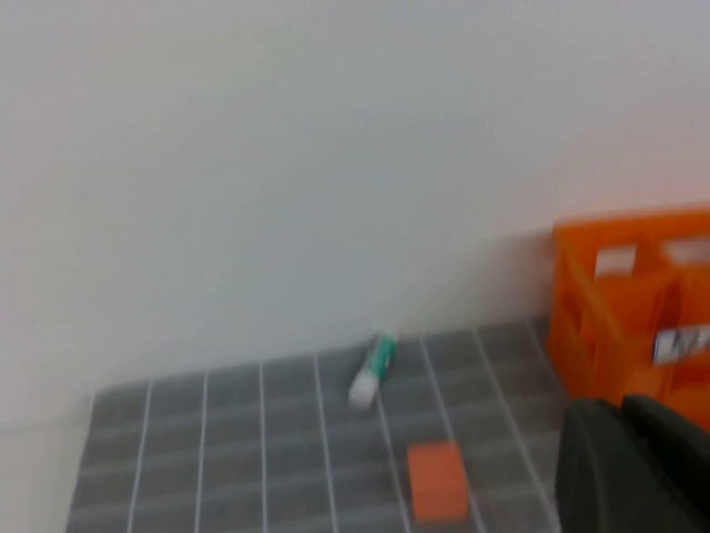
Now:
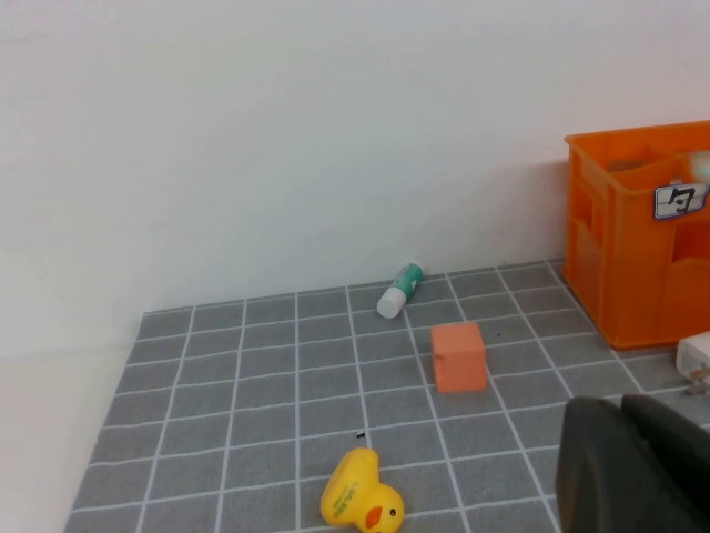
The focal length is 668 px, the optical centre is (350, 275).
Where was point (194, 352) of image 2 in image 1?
[152, 451]
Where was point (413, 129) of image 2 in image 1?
[386, 206]
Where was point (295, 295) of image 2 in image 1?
[260, 366]
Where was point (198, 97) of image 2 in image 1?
[139, 183]
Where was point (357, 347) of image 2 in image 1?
[329, 450]
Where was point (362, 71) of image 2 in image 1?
[327, 151]
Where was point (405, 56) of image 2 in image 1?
[377, 134]
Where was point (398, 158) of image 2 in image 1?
[370, 234]
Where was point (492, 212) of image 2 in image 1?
[471, 280]
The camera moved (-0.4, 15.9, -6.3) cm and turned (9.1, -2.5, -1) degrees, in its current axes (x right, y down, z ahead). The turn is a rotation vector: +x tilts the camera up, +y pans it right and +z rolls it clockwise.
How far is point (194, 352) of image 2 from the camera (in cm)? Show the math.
Match in image 1: (152, 451)
Lens distortion: small
Corrected for the turn = (152, 451) rotated by (-9.1, 2.5, 1) degrees = (169, 564)
Shift in y = 564 - 352 = 212 px
Pixels from centre = 564 - 275 = 289 px
Depth = (focal length * move down - pixels from centre * move ahead) / shift = (668 * 15.9 - 289 * (-6.3)) / 212 = (10621.2 - (-1820.7)) / 212 = 12441.9 / 212 = 58.7 cm
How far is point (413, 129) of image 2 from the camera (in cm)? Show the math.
Match in image 1: (386, 206)
Lens distortion: small
Corrected for the turn = (386, 206) rotated by (-9.1, 2.5, 1) degrees = (415, 313)
Shift in y = 313 - 129 = 184 px
Pixels from centre = 313 - 275 = 38 px
Depth = (focal length * move down - pixels from centre * move ahead) / shift = (668 * 15.9 - 38 * (-6.3)) / 184 = (10621.2 - (-239.4)) / 184 = 10860.6 / 184 = 59.0 cm
